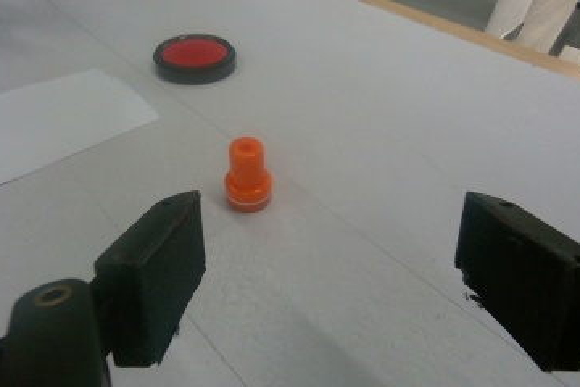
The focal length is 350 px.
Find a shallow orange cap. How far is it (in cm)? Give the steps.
Location: (248, 176)
Endpoints: (248, 137), (248, 212)
Apparent size = 212 - 137 = 75 px
Physical size ≈ 4.0 cm
Depth = focal length · physical size / apparent size = 350 · 4.0 / 75 = 18.7 cm
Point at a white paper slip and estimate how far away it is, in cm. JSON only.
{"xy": [28, 126], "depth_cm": 23.7}
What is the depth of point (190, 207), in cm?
8.8
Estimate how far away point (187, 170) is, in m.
0.218
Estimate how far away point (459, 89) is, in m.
0.305
